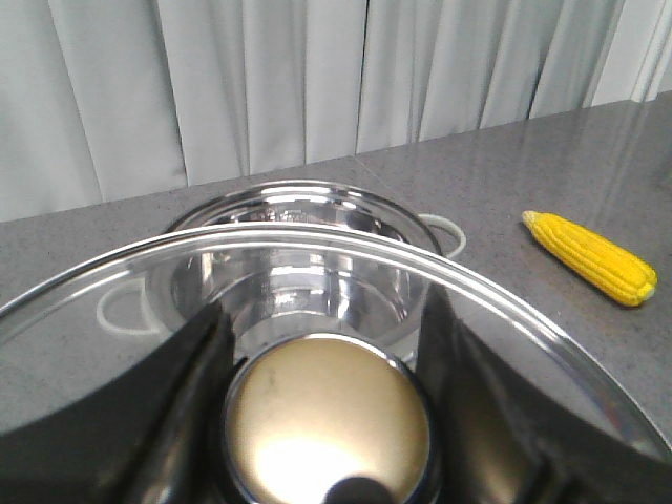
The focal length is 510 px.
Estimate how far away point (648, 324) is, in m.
0.547
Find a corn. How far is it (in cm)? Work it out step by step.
Position in the image: (612, 268)
Edges: (530, 211), (650, 296)
Span in pixels = sqrt((650 - 530)**2 + (296 - 211)**2) = 147 px
Actual span ~ 17.3 cm
Distance = focal length * actual span / span in pixels = 510 * 17.3 / 147 = 60.0 cm
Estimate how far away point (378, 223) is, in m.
0.482
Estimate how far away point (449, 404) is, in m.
0.096
